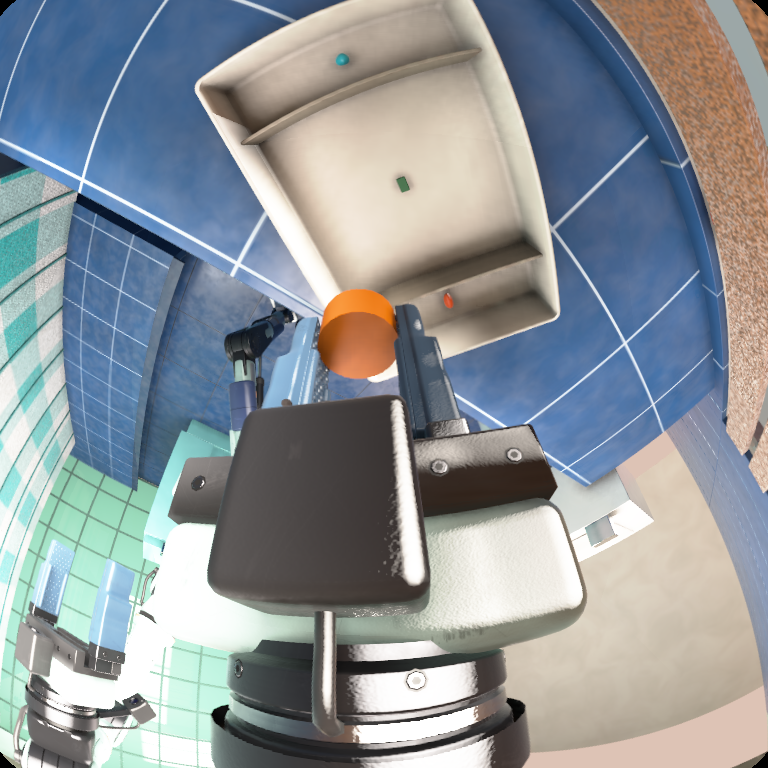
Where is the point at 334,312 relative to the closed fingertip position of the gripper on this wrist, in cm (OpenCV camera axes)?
(-0.9, -0.6, -2.4)

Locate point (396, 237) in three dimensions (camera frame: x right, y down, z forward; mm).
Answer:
(10, -119, 243)

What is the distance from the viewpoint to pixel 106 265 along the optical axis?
817 mm

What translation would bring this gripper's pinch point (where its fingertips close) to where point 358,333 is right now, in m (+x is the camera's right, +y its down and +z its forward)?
(0.001, 0.003, -0.022)

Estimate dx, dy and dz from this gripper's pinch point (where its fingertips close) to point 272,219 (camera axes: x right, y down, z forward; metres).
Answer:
(-0.062, -0.084, 0.028)

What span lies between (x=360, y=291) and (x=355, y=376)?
39mm

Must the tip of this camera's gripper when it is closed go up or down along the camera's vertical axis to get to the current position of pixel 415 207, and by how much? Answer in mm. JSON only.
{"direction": "up", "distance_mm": 115}

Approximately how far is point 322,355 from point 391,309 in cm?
3.8

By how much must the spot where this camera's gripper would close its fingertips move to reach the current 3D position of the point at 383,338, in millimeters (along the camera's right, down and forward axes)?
(11, 5, -20)

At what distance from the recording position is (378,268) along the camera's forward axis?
261 mm

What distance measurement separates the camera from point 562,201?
0.721 feet

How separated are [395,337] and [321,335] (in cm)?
3.2

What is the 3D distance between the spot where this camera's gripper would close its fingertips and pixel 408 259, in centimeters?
13.3

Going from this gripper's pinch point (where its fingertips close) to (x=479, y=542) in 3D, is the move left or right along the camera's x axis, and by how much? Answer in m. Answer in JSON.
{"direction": "right", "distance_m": 0.030}

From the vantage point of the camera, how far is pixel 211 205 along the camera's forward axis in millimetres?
211

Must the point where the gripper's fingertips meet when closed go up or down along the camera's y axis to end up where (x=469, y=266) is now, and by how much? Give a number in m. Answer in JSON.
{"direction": "up", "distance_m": 0.072}

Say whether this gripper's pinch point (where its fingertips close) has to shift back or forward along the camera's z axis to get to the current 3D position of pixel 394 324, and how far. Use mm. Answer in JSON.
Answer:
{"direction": "back", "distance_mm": 18}

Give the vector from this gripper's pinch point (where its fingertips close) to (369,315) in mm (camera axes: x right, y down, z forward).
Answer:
(6, -3, -28)

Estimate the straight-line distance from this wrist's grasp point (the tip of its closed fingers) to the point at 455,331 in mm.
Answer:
152

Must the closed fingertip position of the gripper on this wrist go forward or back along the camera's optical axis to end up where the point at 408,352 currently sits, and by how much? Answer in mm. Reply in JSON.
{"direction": "back", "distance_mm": 38}
